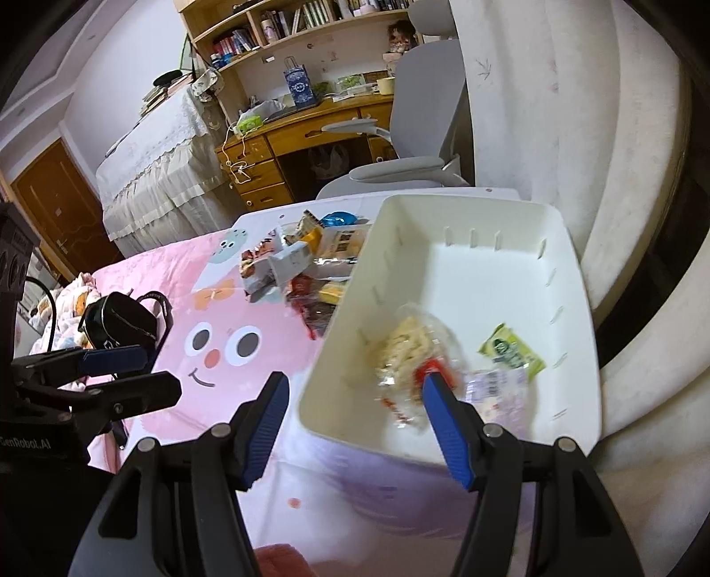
Q: Guess how far the green packet at [510, 351] is from the lens. Answer in a sentence.
A: From the viewpoint of this photo, the green packet at [510, 351] is 0.254 meters away.
Q: Which has the larger distance to the camera, the strap at [167, 319] or the white bin at [488, 266]? Answer in a sentence.
A: Of the pair the strap at [167, 319] and the white bin at [488, 266], the one farther out is the strap.
Q: Could you check if the pale purple packet at [497, 391] is closer to the camera than 0.099 meters? Answer yes or no.
A: No.
Q: What distance is pixel [447, 283] from the camera at? Answer in a sentence.
A: Pixel [447, 283] appears at a camera distance of 0.350 meters.
